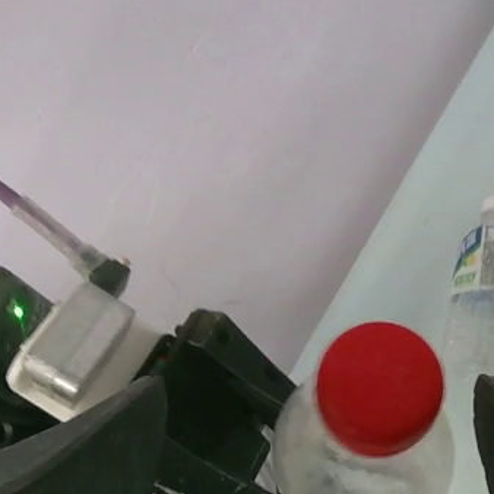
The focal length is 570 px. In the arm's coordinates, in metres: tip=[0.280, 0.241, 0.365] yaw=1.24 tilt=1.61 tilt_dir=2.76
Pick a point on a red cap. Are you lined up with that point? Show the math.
Red cap: at (380, 379)
Going straight down, the gripper lands at: (338, 394)
Error right in the picture ~ 0.009 m
Error up in the picture ~ 0.004 m
Picture right, in the arm's axes = (cos(yaw), sin(yaw)) = (cos(1.24), sin(1.24)) = (0.325, 0.946)
Picture up, in the arm's axes = (-sin(yaw), cos(yaw)) = (-0.946, 0.325)
Move = error right * picture right + error up * picture up = 0.009 * (0.325, 0.946) + 0.004 * (-0.946, 0.325) = (-0.001, 0.010) m
Goal = tip + move = (0.280, 0.241) + (-0.001, 0.010) = (0.279, 0.251) m
Length of the move = sqrt((-0.001)**2 + 0.010**2) = 0.010 m
Lined up (within 0.02 m)? 0.010 < 0.02, so yes
